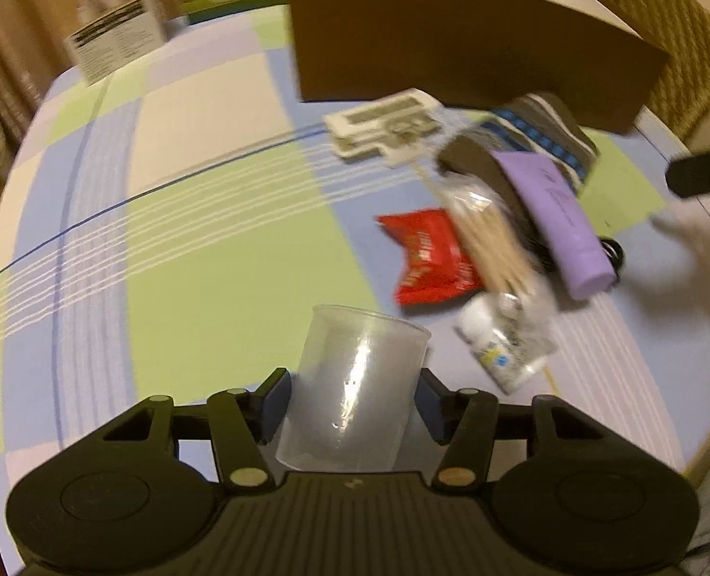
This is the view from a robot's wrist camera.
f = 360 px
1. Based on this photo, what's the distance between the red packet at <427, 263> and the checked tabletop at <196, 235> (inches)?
5.9 in
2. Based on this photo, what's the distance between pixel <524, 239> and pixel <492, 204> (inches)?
1.0 in
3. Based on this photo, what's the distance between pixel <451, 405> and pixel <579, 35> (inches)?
11.4 in
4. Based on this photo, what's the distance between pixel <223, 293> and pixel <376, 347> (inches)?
4.2 in
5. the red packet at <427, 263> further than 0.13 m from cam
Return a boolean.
True
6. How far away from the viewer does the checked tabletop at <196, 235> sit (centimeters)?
21.8 cm
